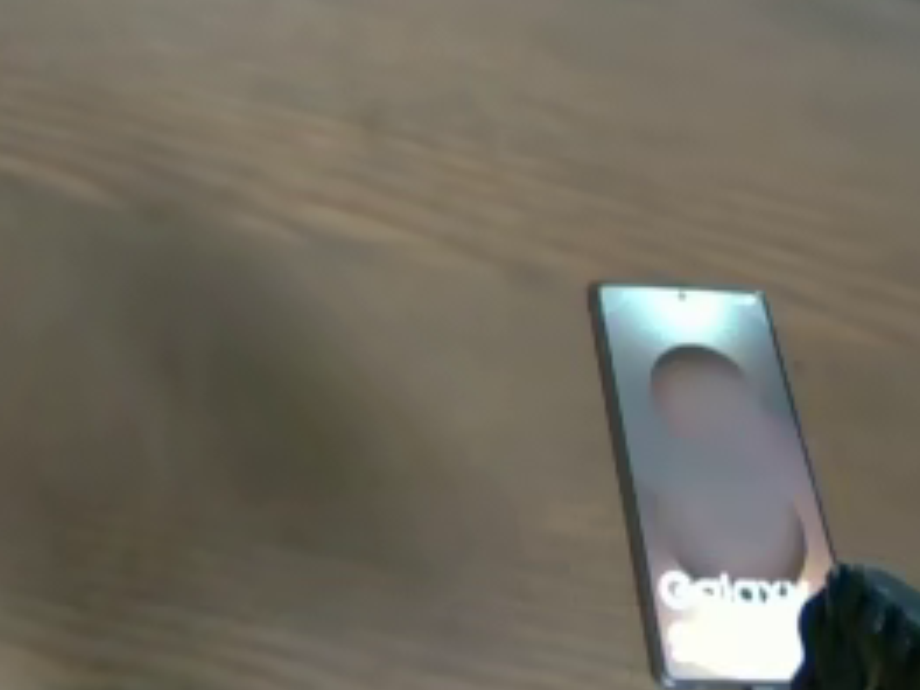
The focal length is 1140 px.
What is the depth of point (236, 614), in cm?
38.4
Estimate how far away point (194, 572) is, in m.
0.390
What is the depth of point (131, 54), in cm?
51.6
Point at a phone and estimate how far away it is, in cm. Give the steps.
Pixel: (715, 460)
Endpoints: (687, 288), (753, 685)
Size in pixels = sqrt((753 - 687)^2 + (685 - 288)^2) = 402 px
Actual size ≈ 16.1 cm
Distance from the camera = focal length * actual size / size in pixels = 1140 * 16.1 / 402 = 45.7 cm
